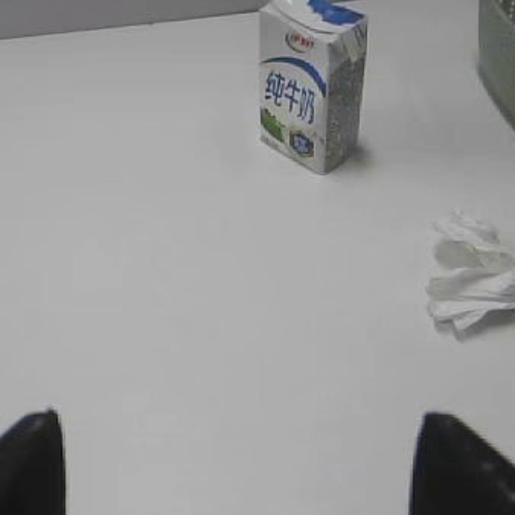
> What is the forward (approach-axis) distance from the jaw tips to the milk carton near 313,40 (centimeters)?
around 36.6 cm
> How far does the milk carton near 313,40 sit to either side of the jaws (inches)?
2.0 in right
